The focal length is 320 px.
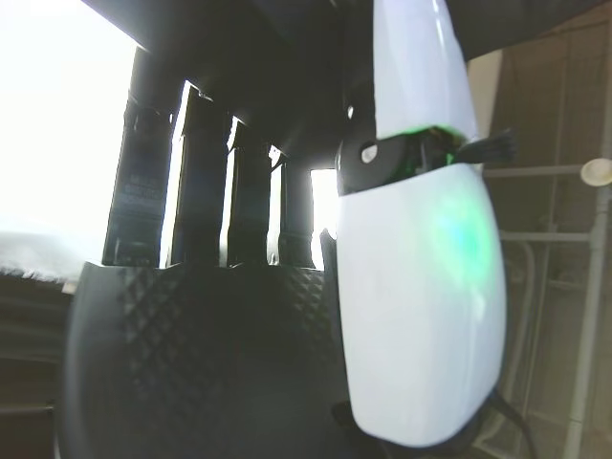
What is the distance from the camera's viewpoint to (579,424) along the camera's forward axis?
5.135 ft

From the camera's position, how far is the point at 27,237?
33.0cm

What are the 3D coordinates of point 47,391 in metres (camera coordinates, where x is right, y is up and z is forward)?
(-0.402, -0.209, 0.460)

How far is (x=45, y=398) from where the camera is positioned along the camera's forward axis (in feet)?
1.515

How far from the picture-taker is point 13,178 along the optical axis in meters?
0.307

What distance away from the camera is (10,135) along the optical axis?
29.7cm

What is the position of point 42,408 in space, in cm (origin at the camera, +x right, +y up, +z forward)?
(-41.1, -23.5, 46.0)

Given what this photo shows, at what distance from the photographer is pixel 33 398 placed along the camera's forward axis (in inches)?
17.67

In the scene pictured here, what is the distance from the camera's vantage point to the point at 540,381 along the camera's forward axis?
6.587ft

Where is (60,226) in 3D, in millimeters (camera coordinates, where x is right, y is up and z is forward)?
(-286, 29, 349)

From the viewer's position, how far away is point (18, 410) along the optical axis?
43.5 centimetres

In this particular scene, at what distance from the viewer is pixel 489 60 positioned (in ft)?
7.249
